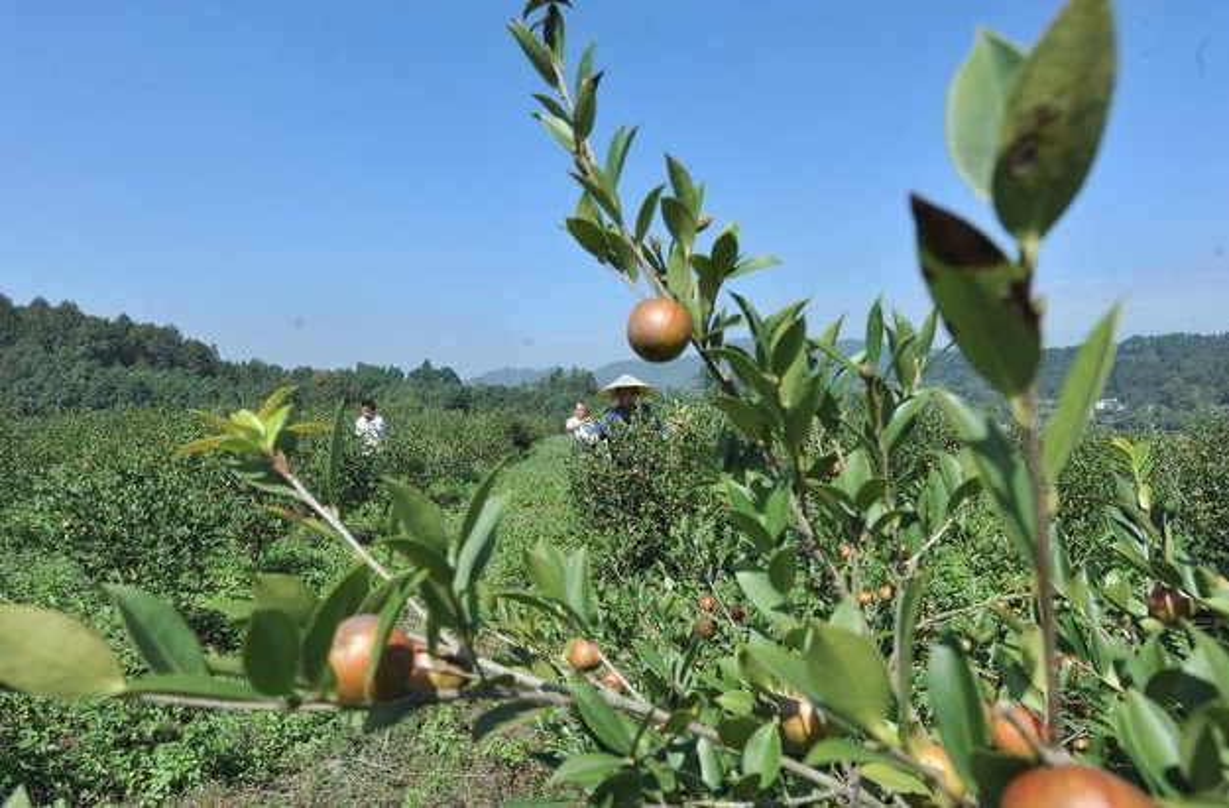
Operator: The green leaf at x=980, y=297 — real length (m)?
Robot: 0.058 m.
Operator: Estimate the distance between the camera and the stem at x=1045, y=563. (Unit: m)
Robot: 0.255 m.
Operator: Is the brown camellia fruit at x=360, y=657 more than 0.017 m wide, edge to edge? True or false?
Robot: True.
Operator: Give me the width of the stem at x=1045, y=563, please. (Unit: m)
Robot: 0.003 m.
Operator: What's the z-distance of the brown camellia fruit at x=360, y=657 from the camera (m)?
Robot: 0.374 m.
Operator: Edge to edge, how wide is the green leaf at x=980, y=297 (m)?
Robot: 0.024 m.
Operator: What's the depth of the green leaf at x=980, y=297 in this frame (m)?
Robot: 0.248 m.
